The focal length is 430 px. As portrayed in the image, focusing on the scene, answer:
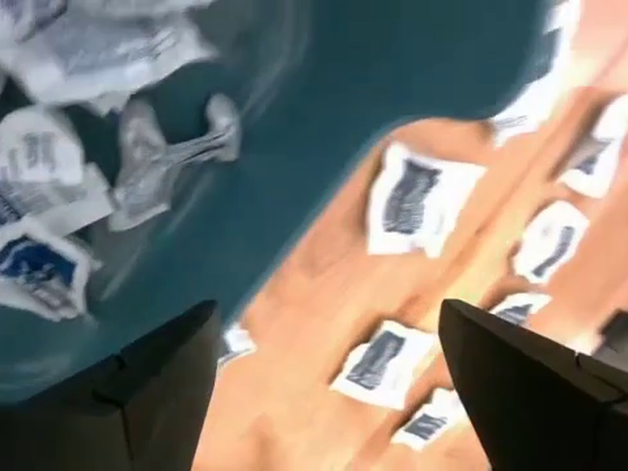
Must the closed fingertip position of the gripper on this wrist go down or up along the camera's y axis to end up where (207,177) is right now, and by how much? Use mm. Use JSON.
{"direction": "up", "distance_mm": 40}

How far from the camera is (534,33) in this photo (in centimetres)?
8.9

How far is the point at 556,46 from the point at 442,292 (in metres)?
0.130

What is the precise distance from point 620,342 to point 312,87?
1.241 ft

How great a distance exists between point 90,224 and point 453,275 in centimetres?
18.4

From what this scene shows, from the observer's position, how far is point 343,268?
0.198 metres

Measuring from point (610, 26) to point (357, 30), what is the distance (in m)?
0.158

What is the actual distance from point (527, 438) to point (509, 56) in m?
0.076

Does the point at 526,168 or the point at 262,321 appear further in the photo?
the point at 526,168

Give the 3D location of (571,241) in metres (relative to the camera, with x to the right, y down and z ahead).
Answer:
(0.161, 0.004, 0.274)

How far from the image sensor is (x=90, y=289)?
0.141 meters

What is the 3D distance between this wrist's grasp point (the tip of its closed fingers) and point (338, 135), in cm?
5.1

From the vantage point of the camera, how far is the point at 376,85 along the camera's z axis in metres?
0.120

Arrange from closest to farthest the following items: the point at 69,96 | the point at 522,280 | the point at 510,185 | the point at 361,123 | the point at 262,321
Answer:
the point at 69,96 < the point at 361,123 < the point at 262,321 < the point at 510,185 < the point at 522,280

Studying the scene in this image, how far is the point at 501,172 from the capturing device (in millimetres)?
218

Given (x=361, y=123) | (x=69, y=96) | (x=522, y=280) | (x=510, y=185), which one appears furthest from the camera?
(x=522, y=280)

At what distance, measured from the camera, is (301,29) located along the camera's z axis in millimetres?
136

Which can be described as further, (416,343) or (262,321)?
(416,343)

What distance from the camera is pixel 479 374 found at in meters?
0.089

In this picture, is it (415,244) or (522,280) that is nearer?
(415,244)

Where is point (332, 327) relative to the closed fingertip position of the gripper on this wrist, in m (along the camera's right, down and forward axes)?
(0.005, 0.026, 0.103)

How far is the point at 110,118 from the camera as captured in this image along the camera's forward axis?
12.0 centimetres

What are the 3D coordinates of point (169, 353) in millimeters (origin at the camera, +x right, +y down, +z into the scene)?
(-26, 21, 73)

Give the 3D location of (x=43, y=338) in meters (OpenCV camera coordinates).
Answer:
(-0.095, 0.036, 0.142)

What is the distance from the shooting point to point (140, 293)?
0.146 meters

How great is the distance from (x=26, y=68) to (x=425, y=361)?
247 millimetres

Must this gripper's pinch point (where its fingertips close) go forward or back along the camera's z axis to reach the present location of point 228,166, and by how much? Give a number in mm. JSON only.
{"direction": "forward", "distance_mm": 33}
